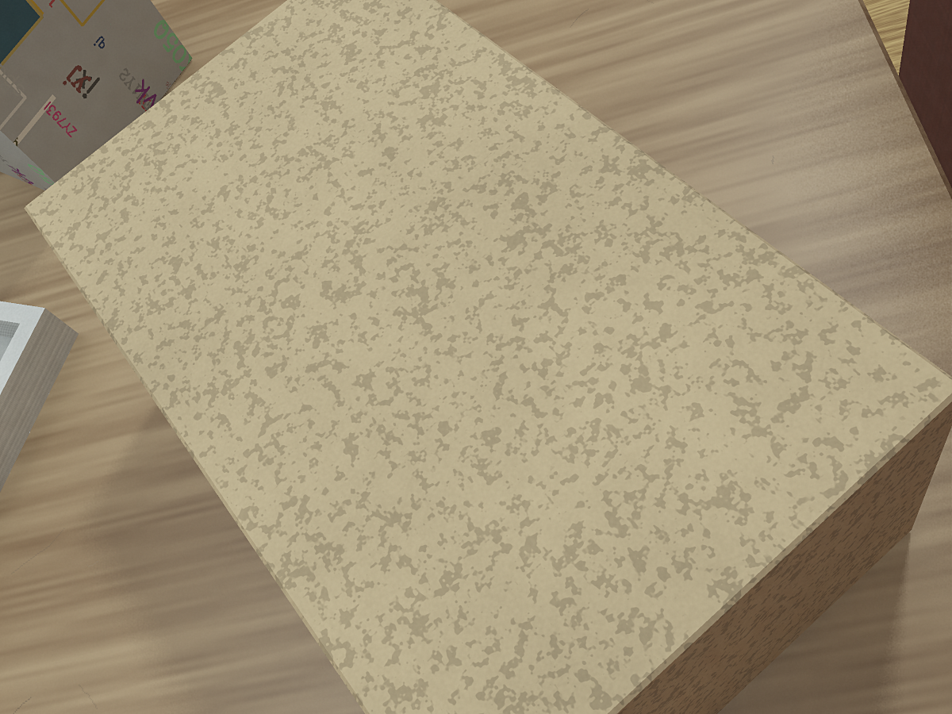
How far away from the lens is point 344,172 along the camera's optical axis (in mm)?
211

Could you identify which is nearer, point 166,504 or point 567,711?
point 567,711

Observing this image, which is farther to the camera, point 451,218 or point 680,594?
point 451,218

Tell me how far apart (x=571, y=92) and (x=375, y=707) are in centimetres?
21.2

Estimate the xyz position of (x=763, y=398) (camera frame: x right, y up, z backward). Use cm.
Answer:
(4.8, -0.7, -16.2)

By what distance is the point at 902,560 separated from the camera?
0.714ft

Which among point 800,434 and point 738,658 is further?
point 738,658

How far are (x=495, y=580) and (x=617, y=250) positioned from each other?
66 mm

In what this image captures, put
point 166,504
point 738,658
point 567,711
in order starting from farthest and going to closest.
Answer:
point 166,504
point 738,658
point 567,711

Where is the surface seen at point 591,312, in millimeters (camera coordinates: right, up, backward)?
(21, 8, -178)

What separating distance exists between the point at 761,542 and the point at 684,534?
12mm

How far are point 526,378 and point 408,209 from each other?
0.161 feet

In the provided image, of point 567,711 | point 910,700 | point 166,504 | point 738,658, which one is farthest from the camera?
point 166,504

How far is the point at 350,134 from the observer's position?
216 millimetres

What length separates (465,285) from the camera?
18.9 centimetres

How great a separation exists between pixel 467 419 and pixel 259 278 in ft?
0.196

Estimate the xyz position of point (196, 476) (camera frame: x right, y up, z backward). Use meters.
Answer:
(-0.081, -0.035, -0.280)

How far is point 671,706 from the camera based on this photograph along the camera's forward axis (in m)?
0.172

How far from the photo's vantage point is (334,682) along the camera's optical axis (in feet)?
0.789

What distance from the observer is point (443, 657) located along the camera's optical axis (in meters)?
0.157

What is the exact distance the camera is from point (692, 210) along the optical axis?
18.3 centimetres

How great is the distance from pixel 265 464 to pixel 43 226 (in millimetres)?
94

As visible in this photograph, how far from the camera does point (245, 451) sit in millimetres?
185
